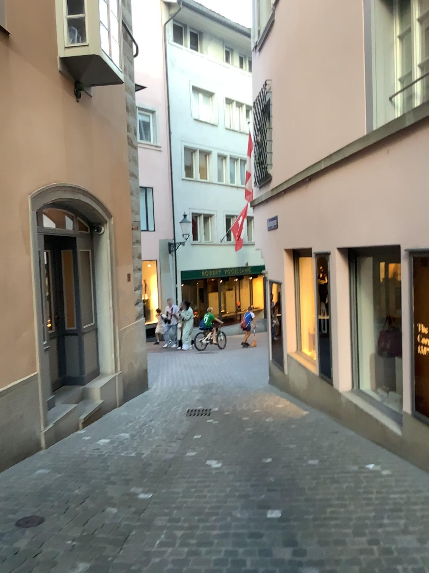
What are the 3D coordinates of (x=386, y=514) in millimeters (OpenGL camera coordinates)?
(1129, -1528, -3109)

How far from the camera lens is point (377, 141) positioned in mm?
4344

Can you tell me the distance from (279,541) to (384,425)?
2.34 m

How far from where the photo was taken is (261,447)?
4738mm

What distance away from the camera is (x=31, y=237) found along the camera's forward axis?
4.76 m

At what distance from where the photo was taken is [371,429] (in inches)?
193

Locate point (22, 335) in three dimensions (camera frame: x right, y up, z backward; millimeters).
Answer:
(-1857, -538, -4629)

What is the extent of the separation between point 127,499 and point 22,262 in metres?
2.41

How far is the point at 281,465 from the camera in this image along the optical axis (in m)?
4.19

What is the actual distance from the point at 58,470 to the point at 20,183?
9.00ft

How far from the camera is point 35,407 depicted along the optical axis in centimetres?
472

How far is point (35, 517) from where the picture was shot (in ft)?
10.7

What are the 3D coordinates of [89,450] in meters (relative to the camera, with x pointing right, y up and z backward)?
(-1.26, -1.72, -4.84)

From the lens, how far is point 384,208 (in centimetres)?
439

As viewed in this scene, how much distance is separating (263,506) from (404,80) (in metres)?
3.77

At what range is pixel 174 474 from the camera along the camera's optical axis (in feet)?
13.4

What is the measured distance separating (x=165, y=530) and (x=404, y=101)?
3.98m
